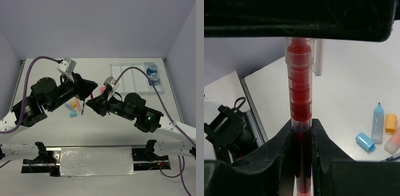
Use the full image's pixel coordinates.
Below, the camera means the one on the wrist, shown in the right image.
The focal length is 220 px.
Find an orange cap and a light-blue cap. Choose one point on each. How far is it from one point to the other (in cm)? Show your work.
Orange cap: at (390, 123), depth ≈ 48.4 cm
Light-blue cap: at (364, 142), depth ≈ 47.2 cm
Offset in the image plane ≈ 7.1 cm
Depth offset = 48.4 - 47.2 = 1.2 cm
Straight-line distance = sqrt(offset in the image plane^2 + depth offset^2) = sqrt(7.1^2 + 1.2^2) = 7.2 cm
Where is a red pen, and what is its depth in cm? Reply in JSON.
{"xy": [299, 91], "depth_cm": 9.3}
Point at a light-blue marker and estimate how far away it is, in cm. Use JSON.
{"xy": [377, 122], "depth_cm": 49.9}
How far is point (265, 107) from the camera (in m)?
0.622
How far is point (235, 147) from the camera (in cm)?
50.4
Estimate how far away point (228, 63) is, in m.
0.718
